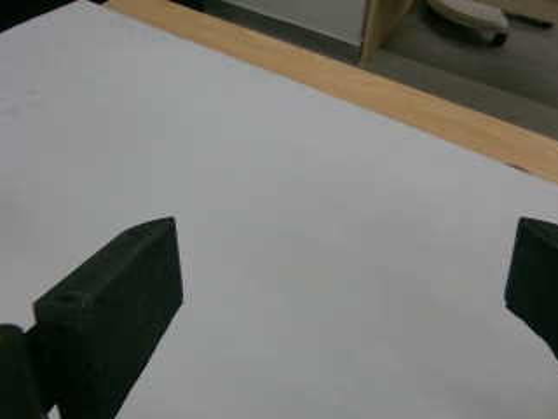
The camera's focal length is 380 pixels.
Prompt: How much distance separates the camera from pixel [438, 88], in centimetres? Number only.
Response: 138.0

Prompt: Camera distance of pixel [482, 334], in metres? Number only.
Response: 0.227

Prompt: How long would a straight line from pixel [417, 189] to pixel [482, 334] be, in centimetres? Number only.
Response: 12.0

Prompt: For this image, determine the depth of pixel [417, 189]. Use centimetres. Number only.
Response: 29.8

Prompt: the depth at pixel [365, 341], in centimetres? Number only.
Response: 22.8

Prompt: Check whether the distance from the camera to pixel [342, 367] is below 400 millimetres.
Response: yes

